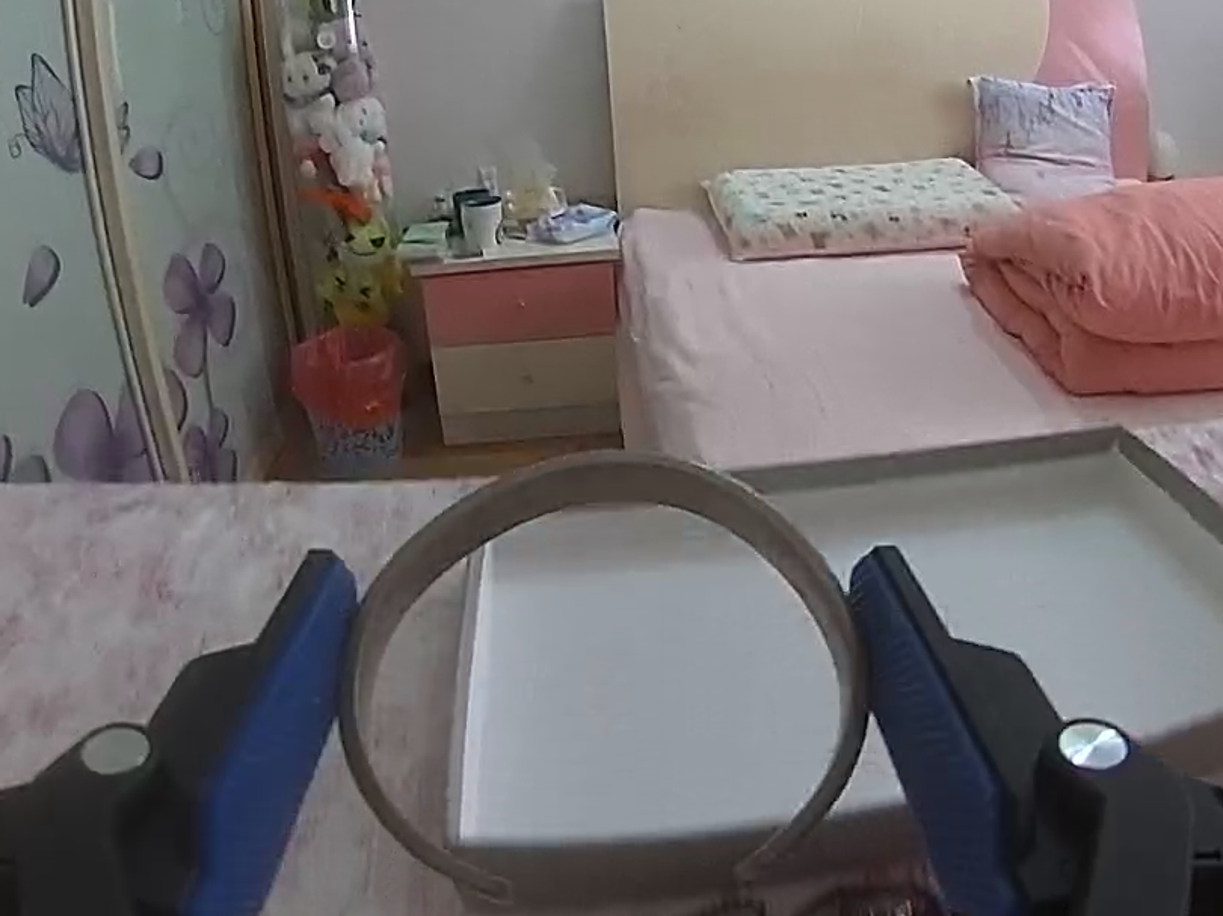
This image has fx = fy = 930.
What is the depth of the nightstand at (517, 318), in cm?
220.9
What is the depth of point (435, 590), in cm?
40.3
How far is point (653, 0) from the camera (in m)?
2.161
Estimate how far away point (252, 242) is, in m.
2.155
